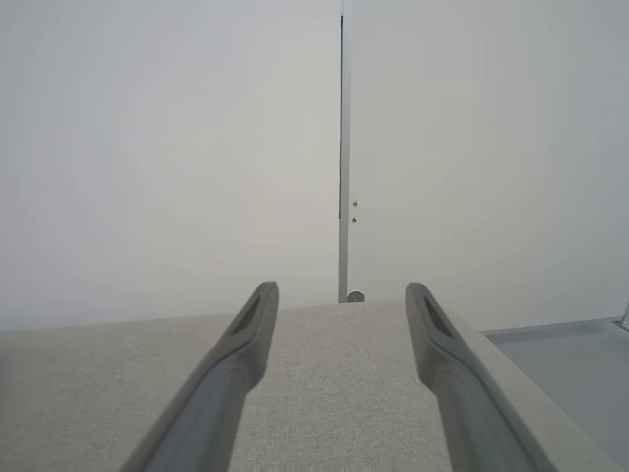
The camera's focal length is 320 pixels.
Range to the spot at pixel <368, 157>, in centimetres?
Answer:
65.6 centimeters
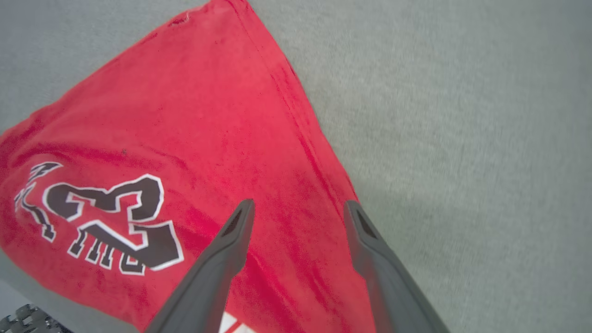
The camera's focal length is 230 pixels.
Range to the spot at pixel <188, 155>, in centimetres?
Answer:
18.9 centimeters
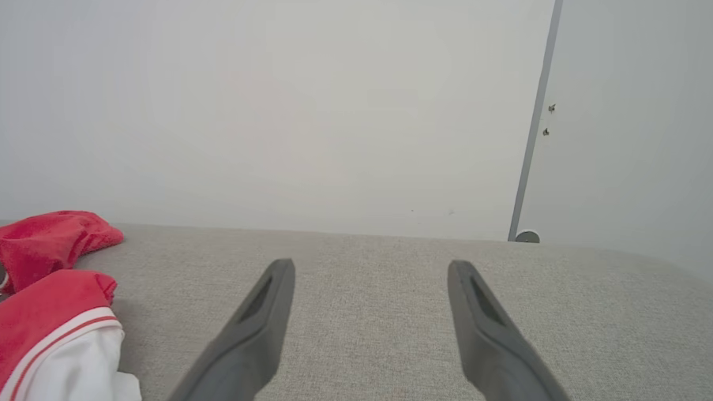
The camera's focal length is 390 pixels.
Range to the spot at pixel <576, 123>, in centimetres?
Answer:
60.1 centimeters
